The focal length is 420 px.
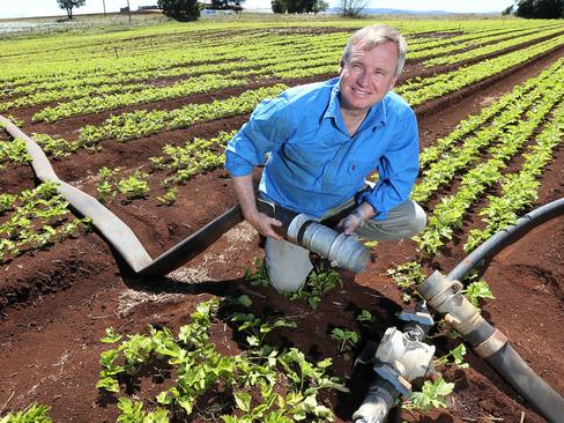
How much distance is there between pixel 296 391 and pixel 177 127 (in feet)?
21.7

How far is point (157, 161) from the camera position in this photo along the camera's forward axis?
6.59 metres

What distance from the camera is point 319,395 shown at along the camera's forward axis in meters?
2.85

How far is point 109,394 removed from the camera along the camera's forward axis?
8.67 ft

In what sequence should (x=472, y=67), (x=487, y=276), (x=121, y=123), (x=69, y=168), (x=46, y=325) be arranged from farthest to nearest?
(x=472, y=67) > (x=121, y=123) > (x=69, y=168) > (x=487, y=276) > (x=46, y=325)

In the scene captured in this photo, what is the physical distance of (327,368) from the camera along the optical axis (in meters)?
3.06

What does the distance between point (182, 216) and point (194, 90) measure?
729cm

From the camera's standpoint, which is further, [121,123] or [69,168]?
[121,123]

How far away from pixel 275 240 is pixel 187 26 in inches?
1979

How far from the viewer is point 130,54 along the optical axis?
857 inches

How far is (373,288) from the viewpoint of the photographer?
4.01m

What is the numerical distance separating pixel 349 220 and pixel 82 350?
7.53ft

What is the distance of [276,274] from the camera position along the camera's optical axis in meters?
3.69

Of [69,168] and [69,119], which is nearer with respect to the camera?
[69,168]

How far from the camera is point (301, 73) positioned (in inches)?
591

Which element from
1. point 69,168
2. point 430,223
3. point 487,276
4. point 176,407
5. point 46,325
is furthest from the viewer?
point 69,168

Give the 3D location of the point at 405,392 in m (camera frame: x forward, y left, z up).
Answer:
(2.56, -0.73, -1.08)

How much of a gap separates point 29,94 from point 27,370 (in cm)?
1093

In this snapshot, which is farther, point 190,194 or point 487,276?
point 190,194

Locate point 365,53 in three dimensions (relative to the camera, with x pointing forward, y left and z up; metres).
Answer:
(2.71, -0.53, 1.01)

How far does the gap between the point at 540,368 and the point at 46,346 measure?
379 centimetres

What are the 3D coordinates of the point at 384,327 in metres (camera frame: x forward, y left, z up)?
(3.54, -0.84, -0.97)

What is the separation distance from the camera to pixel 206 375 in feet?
8.65
